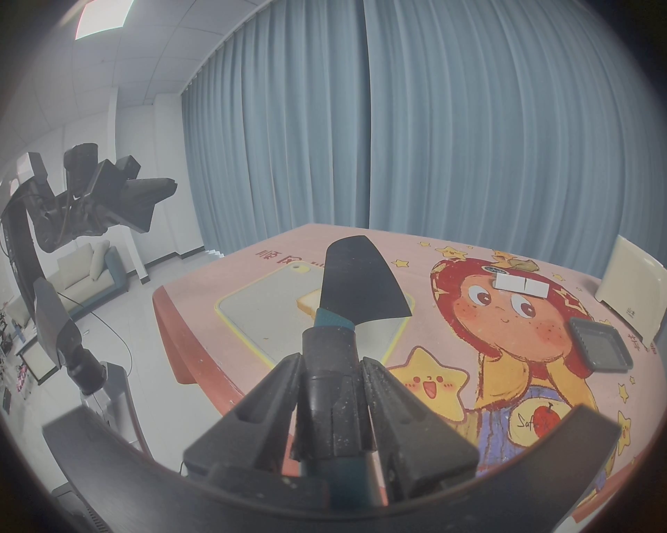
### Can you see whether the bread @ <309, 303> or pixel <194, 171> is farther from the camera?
Pixel <194, 171>.

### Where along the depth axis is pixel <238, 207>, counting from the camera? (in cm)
About 181.6 cm.

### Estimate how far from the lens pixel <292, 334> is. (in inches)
About 8.0 in.

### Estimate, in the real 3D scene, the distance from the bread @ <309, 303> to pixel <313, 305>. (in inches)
About 0.3 in.

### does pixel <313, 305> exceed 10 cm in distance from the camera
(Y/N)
Y.

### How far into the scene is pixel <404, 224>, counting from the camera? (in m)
About 0.997 m.

